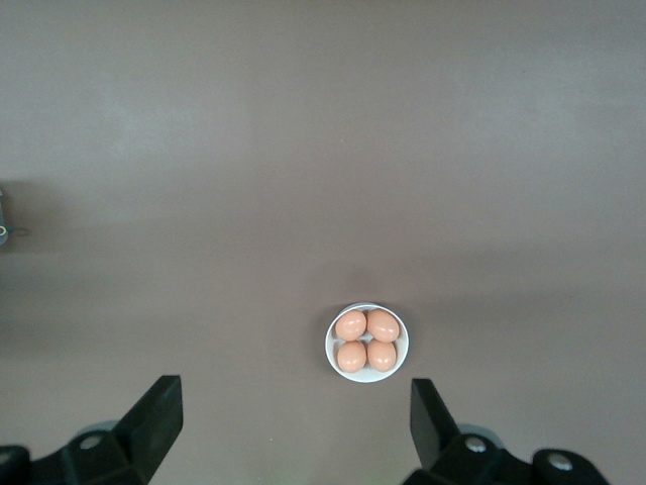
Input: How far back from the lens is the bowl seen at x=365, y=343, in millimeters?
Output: 571 millimeters
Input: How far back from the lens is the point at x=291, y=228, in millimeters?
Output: 566 millimeters
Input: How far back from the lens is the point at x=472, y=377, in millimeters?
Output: 612 millimeters
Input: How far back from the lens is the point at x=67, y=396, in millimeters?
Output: 613 millimeters
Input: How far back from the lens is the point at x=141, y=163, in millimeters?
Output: 547 millimeters
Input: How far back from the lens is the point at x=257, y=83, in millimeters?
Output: 528 millimeters
